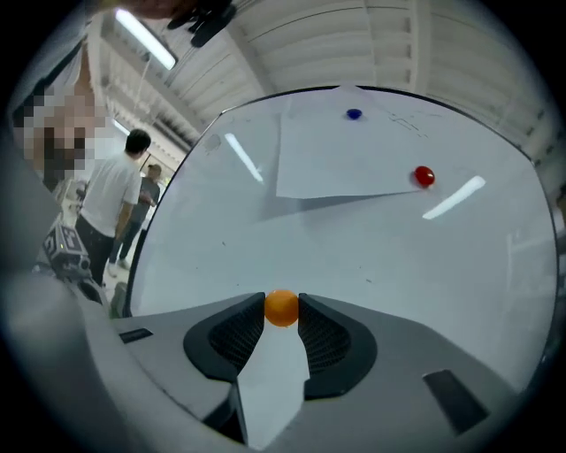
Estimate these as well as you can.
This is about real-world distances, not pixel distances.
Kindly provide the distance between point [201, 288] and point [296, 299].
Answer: About 17.7 cm
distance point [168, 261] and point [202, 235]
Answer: About 13.6 cm
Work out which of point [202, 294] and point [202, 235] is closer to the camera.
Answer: Point [202, 294]
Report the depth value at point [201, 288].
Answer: About 19.0 cm
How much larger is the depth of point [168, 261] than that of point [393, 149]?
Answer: About 9.5 cm
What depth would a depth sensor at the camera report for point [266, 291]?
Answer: About 15.3 cm
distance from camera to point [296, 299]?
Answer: About 10.4 cm
